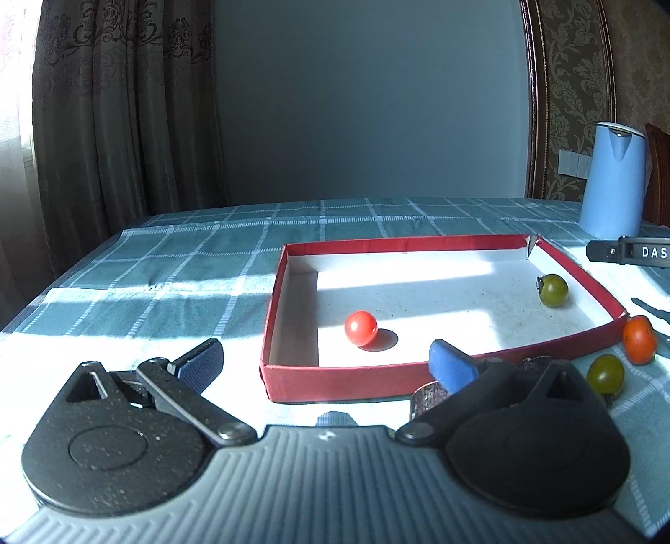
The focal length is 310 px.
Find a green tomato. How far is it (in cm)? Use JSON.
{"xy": [552, 288], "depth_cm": 25.1}
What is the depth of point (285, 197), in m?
1.296
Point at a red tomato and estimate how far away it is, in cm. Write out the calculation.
Position in the image: (361, 324)
Edges: (349, 339), (373, 316)
Apparent span = √((373 - 349)² + (339 - 316)²) = 33 px
Real span ≈ 2.6 cm
Distance = focal length × real span / apparent span = 310 × 2.6 / 33 = 24.4 cm
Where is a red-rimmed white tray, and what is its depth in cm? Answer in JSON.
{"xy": [468, 291], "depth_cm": 30.0}
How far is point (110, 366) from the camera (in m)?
0.208
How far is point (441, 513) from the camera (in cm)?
3.7
